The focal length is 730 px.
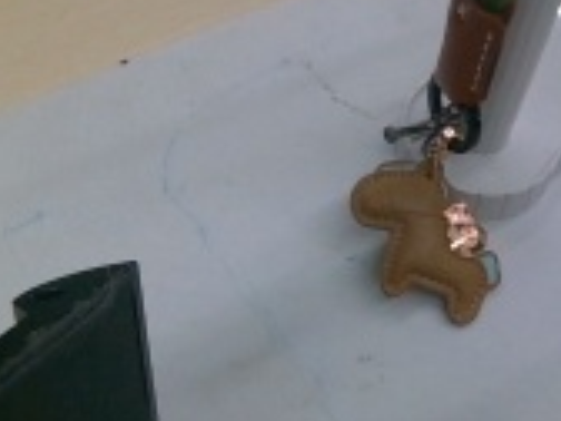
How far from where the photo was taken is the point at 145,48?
1.054ft

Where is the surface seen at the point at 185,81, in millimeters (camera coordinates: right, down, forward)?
(-34, -47, 286)

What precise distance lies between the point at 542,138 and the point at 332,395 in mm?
119

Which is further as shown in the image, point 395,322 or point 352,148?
point 352,148

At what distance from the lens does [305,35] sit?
0.975 feet

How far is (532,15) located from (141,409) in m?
0.16

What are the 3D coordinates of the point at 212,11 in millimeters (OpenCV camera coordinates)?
(-28, -86, 332)

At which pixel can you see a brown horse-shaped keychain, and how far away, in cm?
[432,238], 23.0 cm

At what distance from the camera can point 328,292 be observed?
0.24m

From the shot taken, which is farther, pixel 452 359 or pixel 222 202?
pixel 222 202

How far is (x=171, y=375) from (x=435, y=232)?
9.3cm

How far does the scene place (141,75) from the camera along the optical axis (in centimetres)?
28.7

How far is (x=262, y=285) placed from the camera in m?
0.24

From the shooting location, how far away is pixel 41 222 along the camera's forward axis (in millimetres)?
256

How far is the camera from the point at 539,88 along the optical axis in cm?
26.5

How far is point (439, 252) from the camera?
229 mm

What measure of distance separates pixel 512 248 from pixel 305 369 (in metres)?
0.08
